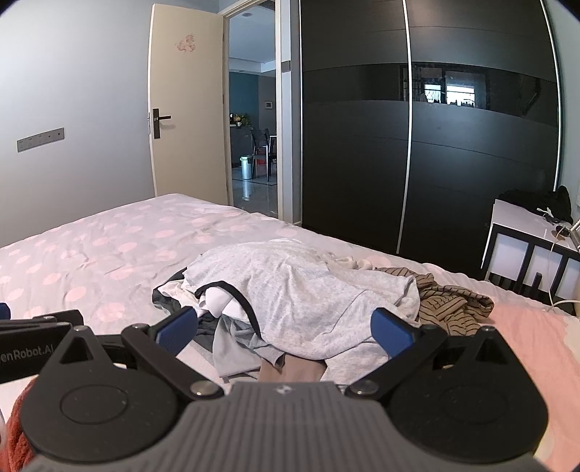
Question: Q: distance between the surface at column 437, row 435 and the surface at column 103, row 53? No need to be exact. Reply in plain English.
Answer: About 2.5 meters.

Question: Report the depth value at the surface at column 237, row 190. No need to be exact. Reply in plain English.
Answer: The depth is 3.8 meters.

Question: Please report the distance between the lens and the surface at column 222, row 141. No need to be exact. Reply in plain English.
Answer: Roughly 2.5 meters.

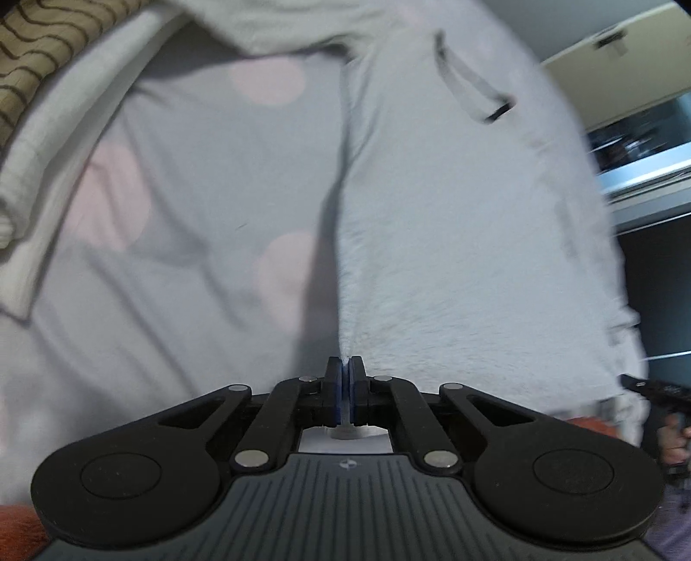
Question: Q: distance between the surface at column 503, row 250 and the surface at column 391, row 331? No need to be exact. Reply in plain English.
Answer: About 0.2 meters.

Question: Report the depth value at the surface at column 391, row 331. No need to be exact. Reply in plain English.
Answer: The depth is 0.2 meters.

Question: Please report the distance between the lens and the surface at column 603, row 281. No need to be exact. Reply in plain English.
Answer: Roughly 0.6 meters.

